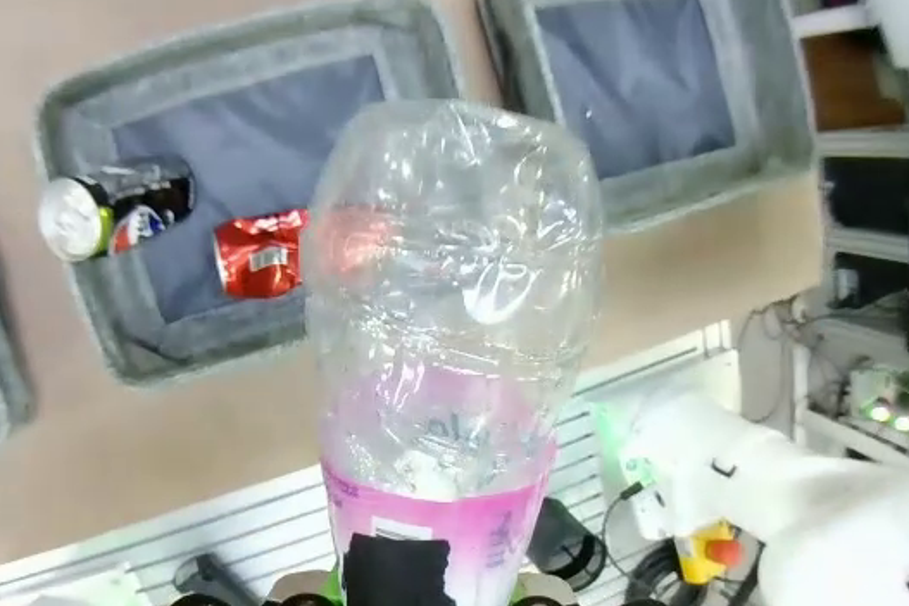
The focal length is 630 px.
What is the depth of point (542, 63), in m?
0.387
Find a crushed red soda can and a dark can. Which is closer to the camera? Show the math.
Crushed red soda can: pixel (254, 249), depth ≈ 42.0 cm
Dark can: pixel (81, 209), depth ≈ 32.7 cm
Depths: 32.7 < 42.0
Closer: dark can
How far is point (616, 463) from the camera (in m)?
0.759
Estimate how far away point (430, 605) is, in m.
0.098
